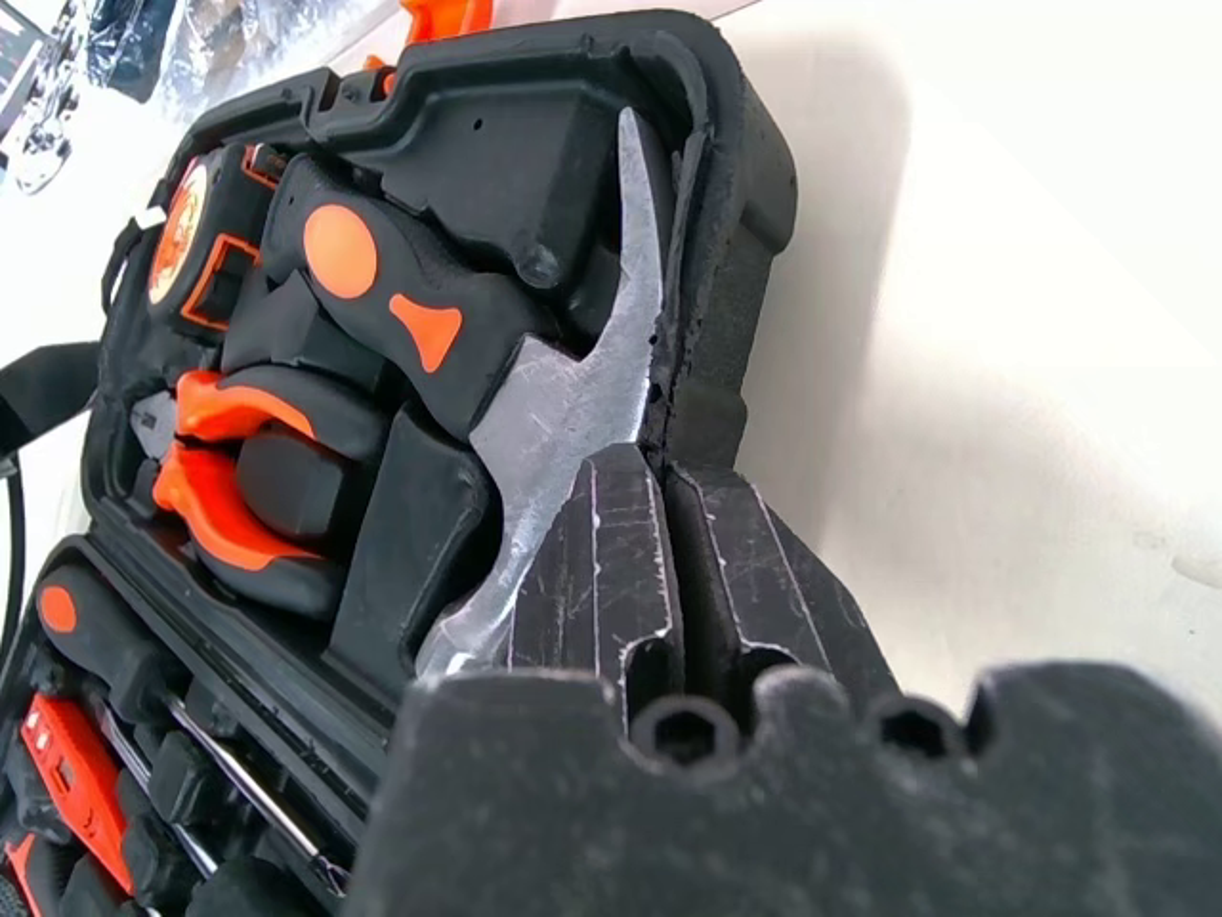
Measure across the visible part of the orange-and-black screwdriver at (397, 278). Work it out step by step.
Actual span ≈ 3.0 cm
Opposite edges: (350, 335), (435, 234)
Span in pixels = √((435 - 350)² + (335 - 234)²) = 132 px
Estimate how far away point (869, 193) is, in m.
0.13
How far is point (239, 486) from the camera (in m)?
0.20
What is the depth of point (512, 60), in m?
0.15
